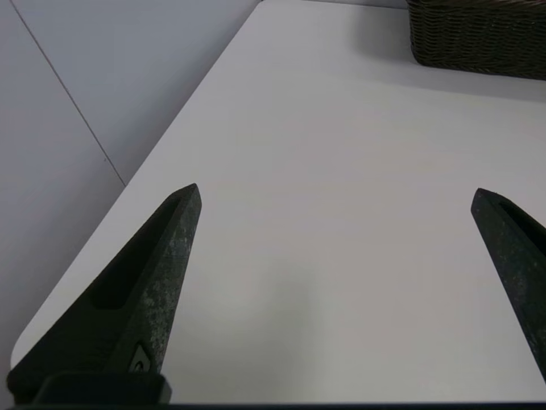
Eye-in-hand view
[request] I need to know if the spot at pixel column 15, row 27 is closer than 0.12 m to the camera. Format: JSON
[reply] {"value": false}
[request] How far are the spot at pixel column 198, row 150 and the spot at pixel column 207, row 37 from each other in m? Format: JSON
[reply] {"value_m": 0.204}
[request] the spot at pixel column 122, row 315 vs the spot at pixel column 173, row 98, which is further away
Format: JSON
[reply] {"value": "spot at pixel column 173, row 98"}
